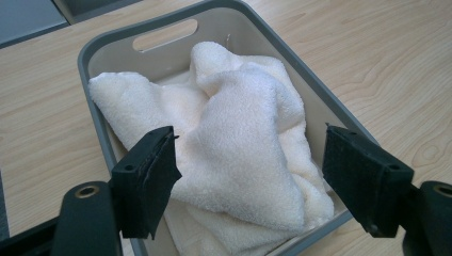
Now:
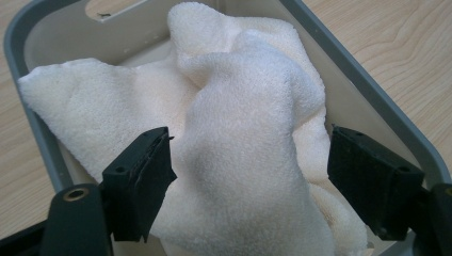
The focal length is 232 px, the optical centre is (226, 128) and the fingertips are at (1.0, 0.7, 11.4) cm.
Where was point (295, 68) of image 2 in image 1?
[280, 84]
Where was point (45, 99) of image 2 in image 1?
[106, 92]
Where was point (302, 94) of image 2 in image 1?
[284, 101]
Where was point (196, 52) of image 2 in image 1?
[211, 73]
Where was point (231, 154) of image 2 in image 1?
[233, 130]
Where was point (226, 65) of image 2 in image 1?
[232, 77]
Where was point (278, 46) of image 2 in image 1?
[270, 73]
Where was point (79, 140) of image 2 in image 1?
[125, 121]
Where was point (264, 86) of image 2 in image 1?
[257, 90]
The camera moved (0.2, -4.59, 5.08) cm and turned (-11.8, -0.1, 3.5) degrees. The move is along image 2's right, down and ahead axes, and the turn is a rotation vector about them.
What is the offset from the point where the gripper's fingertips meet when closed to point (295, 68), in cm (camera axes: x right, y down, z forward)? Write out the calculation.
In image 1: (280, 84)
Lens distortion: small
Corrected for the turn = (280, 84) rotated by (11.8, 0.1, -3.5) degrees = (279, 28)
Shift in y = 28 - 68 = -40 px
Pixels from centre = 28 - 128 = -100 px
Depth = (focal length * move down - pixels from centre * move ahead) / shift = (232 * (-4.59) - (-100) * 5.08) / (-40) = (-1064.88 - (-508)) / (-40) = -556.88 / (-40) = 13.9 cm
Right of the camera = (x - centre x) * depth / focal length = (295 - 226) * 13.9 / 232 = 4.1 cm
Down from the camera = (y - centre y) * depth / focal length = (68 - 128) * 13.9 / 232 = -3.6 cm
From the fingertips = (right, down, depth) - fingertips = (4.1, -3.6, 13.9) - (1.0, 0.7, 11.4) = (3.1, -4.3, 2.5) cm
Between the fingers? no
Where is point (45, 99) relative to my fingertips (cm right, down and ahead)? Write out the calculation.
In image 1: (106, 92)
Lens distortion: small
Corrected for the turn = (106, 92) rotated by (11.8, 0.1, -3.5) degrees = (97, 49)
Shift in x = 97 - 45 = 52 px
Pixels from centre = 97 - 226 = -129 px
Depth = (focal length * move right - pixels from centre * move ahead) / shift = (232 * 0.2 - (-129) * 5.08) / 52 = (46.4 - (-655.32)) / 52 = 701.72 / 52 = 13.5 cm
Right of the camera = (x - centre x) * depth / focal length = (45 - 226) * 13.5 / 232 = -10.5 cm
Down from the camera = (y - centre y) * depth / focal length = (99 - 128) * 13.5 / 232 = -1.7 cm
From the fingertips = (right, down, depth) - fingertips = (-10.5, -1.7, 13.5) - (1.0, 0.7, 11.4) = (-11.5, -2.4, 2.1) cm
Between the fingers? no
